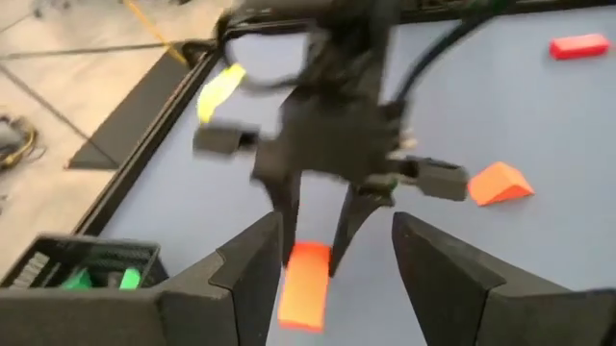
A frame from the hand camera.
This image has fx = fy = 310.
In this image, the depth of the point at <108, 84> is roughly 2.5 m.
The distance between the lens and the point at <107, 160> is 1.8 m.
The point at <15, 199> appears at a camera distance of 1.7 m.
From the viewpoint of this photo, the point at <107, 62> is 2.7 m away.
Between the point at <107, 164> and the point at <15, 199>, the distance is 0.5 m.
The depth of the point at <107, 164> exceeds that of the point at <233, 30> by 1.1 m.
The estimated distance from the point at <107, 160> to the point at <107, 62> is 1.4 m.
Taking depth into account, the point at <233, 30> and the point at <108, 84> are 2.4 m apart.
